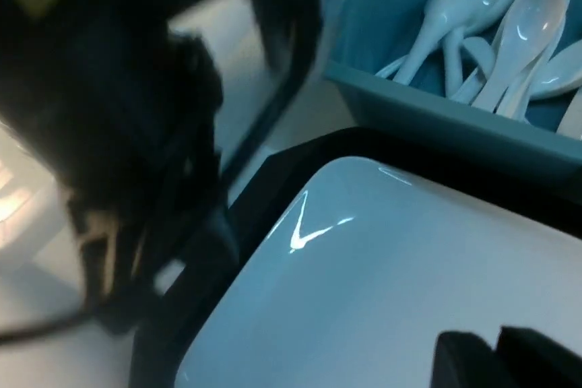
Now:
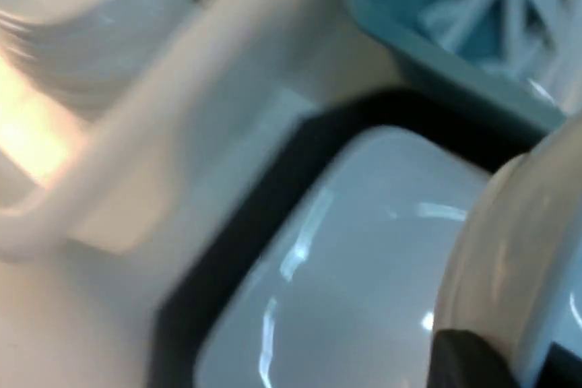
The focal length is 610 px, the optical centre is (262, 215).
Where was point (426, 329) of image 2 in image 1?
[400, 334]
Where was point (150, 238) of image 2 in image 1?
hidden
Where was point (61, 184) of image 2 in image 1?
[42, 196]
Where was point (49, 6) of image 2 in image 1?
hidden
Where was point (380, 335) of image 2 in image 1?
[357, 344]
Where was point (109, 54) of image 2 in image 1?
hidden
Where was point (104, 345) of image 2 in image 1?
[86, 382]
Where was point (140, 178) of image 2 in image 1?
hidden
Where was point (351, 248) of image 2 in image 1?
[323, 268]
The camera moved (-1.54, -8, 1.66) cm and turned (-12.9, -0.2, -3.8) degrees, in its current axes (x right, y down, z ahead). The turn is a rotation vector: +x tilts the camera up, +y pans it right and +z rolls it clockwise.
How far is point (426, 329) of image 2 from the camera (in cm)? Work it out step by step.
Same point in image 1: (400, 334)
Lens distortion: small
Corrected for the turn = (400, 334) rotated by (12.9, 0.2, 3.8) degrees = (396, 204)
Disparity in y = 204 - 329 = -125 px
Pixels from centre = 204 - 215 = -11 px
Depth = (focal length * move down - pixels from centre * move ahead) / disparity = (610 * (-8) - (-11) * 1.66) / (-125) = (-4880 - (-18.26)) / (-125) = -4861.74 / (-125) = 38.9 cm
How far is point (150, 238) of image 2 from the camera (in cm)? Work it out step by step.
Same point in image 1: hidden, so can't triangulate
Depth ≈ 45.1 cm
